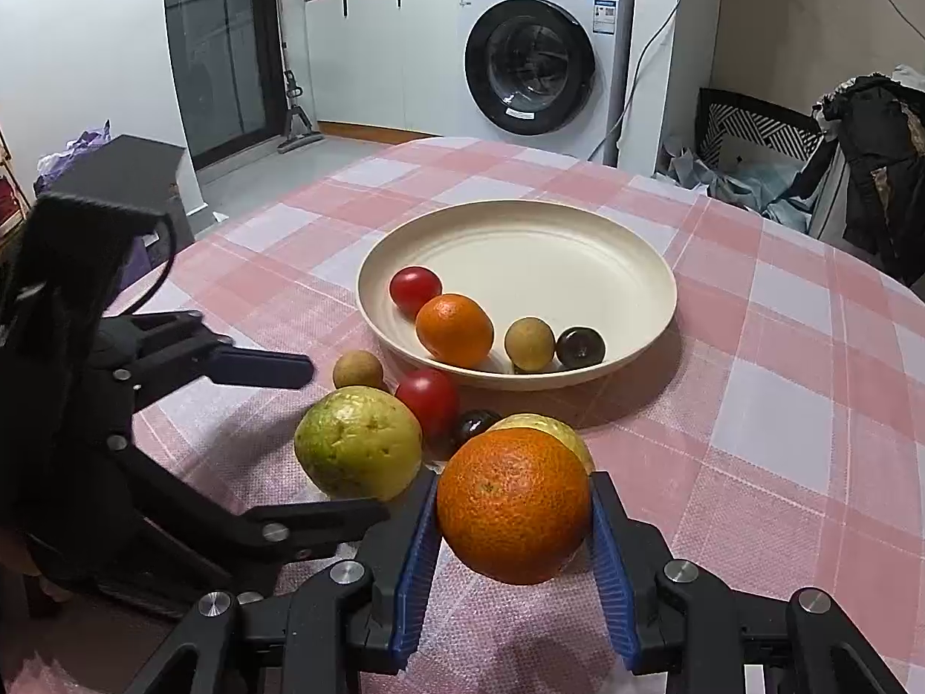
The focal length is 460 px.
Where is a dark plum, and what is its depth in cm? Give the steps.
Location: (580, 347)
Opposite edges: (555, 353), (603, 341)
Size in the image = √((603 − 555)² + (353 − 341)²) = 49 px
Real size ≈ 2.6 cm
Distance = focal length × real size ÷ size in the image = 460 × 2.6 ÷ 49 = 24.4 cm
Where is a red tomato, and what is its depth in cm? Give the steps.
Location: (414, 289)
Opposite edges: (396, 306), (430, 270)
Size in the image = √((430 − 396)² + (306 − 270)²) = 50 px
Real size ≈ 3.0 cm
Distance = focal length × real size ÷ size in the image = 460 × 3.0 ÷ 50 = 27.6 cm
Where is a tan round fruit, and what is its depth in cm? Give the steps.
Location: (530, 345)
Opposite edges: (504, 345), (555, 345)
Size in the image = 555 − 504 = 51 px
Real size ≈ 2.6 cm
Distance = focal length × real size ÷ size in the image = 460 × 2.6 ÷ 51 = 23.5 cm
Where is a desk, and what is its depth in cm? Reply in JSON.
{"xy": [788, 456], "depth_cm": 21.0}
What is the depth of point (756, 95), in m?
1.396
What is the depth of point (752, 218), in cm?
42.2
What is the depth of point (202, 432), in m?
0.211
